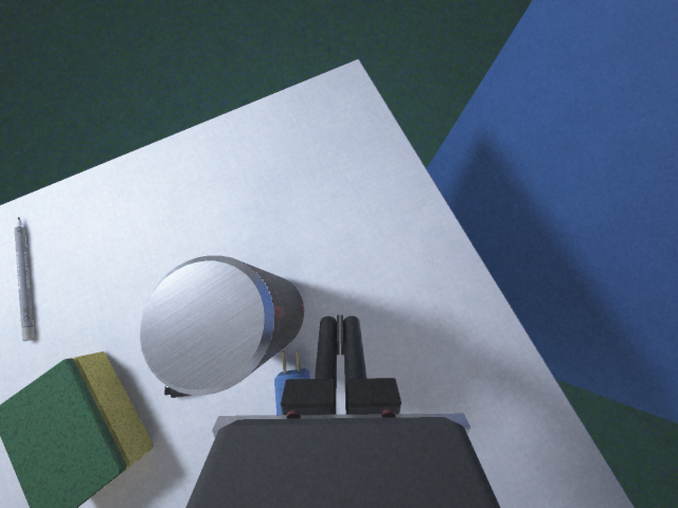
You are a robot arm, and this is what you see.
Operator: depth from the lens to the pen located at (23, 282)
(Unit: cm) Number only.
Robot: 23.7
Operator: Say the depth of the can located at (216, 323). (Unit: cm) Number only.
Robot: 12.4
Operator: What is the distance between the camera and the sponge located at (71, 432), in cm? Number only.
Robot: 18.4
